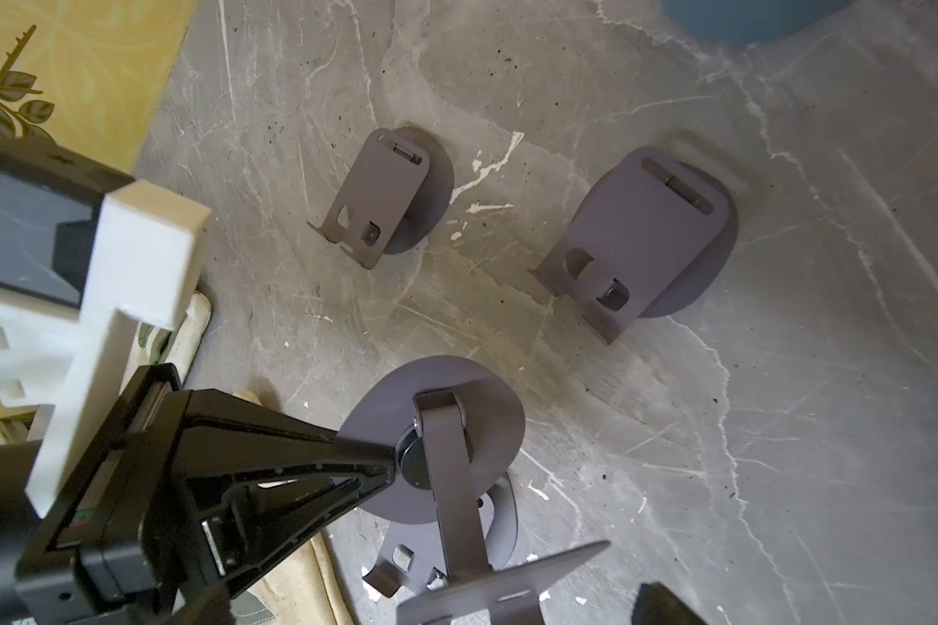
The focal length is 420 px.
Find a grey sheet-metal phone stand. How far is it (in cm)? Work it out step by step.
Position in the image: (640, 254)
Endpoints: (585, 197), (701, 294)
Span in the image = √((701 - 585)² + (294 - 197)²) = 151 px
Real span ≈ 7.8 cm
Distance = focal length · real span / span in the image = 420 · 7.8 / 151 = 21.7 cm
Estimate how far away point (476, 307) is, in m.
0.272
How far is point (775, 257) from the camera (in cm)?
21.1
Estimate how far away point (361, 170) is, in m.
0.289
